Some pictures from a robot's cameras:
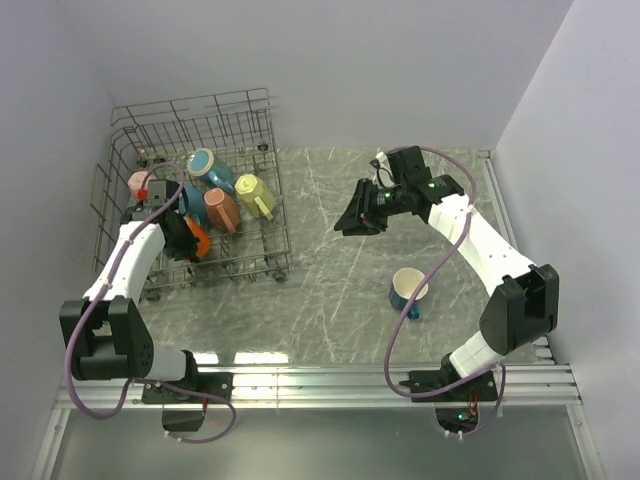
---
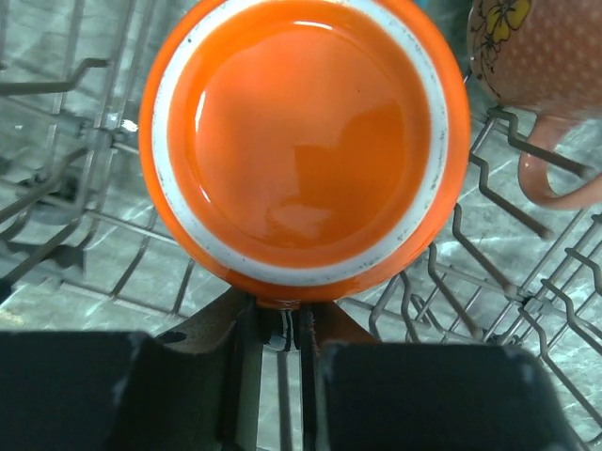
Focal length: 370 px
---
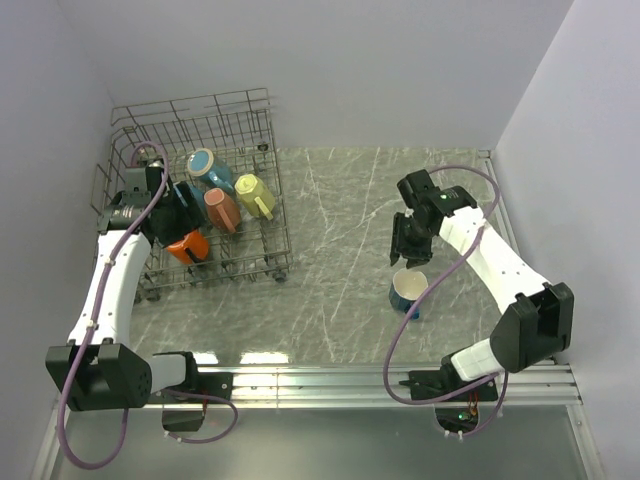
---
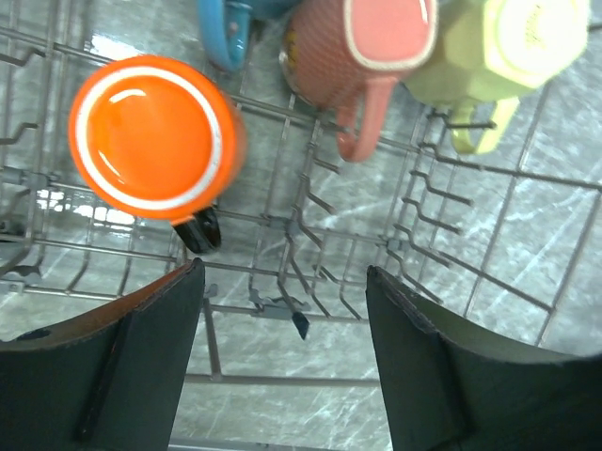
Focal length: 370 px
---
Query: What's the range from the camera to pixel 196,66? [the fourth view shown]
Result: 29.1 cm
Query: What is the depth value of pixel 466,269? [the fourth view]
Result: 43.8 cm
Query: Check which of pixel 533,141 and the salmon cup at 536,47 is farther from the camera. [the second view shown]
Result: pixel 533,141
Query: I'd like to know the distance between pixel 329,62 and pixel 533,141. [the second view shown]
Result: 12.8 cm
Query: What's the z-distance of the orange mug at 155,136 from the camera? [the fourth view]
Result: 17.9 cm
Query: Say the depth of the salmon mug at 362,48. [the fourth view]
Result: 18.0 cm
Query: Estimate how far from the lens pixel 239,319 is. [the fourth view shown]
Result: 36.2 cm
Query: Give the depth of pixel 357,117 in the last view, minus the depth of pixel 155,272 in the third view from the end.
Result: -3.9 cm
